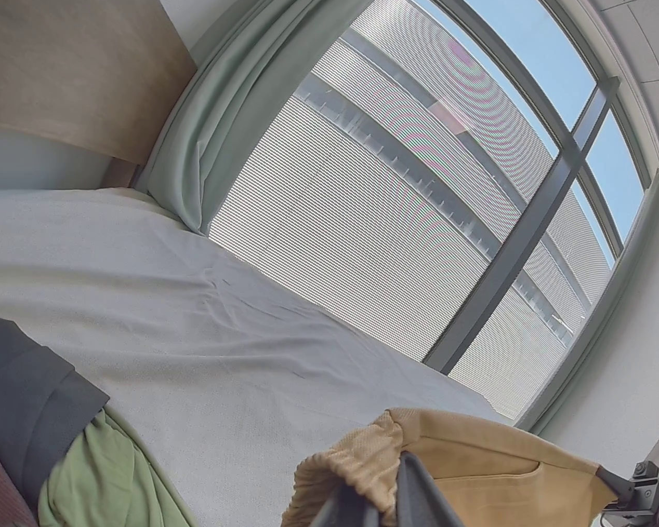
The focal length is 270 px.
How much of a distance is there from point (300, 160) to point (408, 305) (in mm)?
822

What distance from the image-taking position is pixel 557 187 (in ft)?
3.97

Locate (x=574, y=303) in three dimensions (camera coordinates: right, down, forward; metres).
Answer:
(1.671, 0.214, 1.366)

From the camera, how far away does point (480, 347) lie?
1.27 metres

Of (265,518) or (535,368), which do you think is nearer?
(265,518)

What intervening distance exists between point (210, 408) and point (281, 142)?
3.231ft

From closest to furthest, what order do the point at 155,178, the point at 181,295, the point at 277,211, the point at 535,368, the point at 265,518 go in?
the point at 265,518, the point at 181,295, the point at 155,178, the point at 277,211, the point at 535,368

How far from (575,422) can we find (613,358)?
0.55 meters

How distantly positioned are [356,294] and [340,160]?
0.58 metres

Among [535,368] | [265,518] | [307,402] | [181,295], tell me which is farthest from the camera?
[535,368]

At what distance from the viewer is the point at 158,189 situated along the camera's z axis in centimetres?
84.2

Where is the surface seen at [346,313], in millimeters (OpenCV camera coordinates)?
(76, 225, 1211)

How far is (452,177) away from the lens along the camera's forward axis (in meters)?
1.20

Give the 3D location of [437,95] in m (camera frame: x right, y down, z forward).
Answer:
(0.463, -0.809, 1.114)

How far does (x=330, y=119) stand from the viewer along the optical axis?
1.05 meters

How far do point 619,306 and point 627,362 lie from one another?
45.0 cm

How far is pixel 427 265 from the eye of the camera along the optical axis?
1263mm

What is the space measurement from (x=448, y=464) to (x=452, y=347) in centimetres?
137.4

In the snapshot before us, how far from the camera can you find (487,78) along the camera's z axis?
1145mm

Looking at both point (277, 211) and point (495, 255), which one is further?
point (495, 255)

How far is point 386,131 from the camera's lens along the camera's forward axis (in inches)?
43.39

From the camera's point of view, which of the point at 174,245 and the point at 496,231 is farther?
the point at 496,231

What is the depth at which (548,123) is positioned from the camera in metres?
1.23
